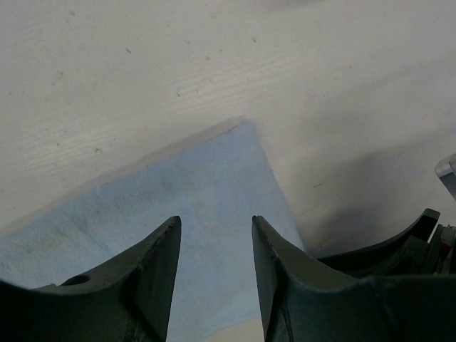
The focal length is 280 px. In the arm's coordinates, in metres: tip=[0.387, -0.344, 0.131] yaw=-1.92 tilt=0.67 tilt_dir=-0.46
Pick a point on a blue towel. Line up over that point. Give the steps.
Blue towel: at (216, 184)
Going straight down, the gripper lands at: (210, 178)
Offset right in the image ≈ 0.006 m
Offset up in the image ≈ -0.006 m
Image right, in the arm's axes = (cos(yaw), sin(yaw)) = (cos(-1.92), sin(-1.92)) = (-0.342, -0.940)
Image up, in the arm's axes = (-sin(yaw), cos(yaw)) = (0.940, -0.342)
Move = offset right × image right + offset up × image up = 0.006 × (-0.342, -0.940) + (-0.006) × (0.940, -0.342) = (-0.008, -0.004) m
Goal = tip + move = (0.387, -0.344) + (-0.008, -0.004) = (0.379, -0.348) m
Length of the move = √((-0.008)² + (-0.004)²) = 0.009 m
Lined up before moving (within 0.02 m)? 0.009 < 0.02, so yes
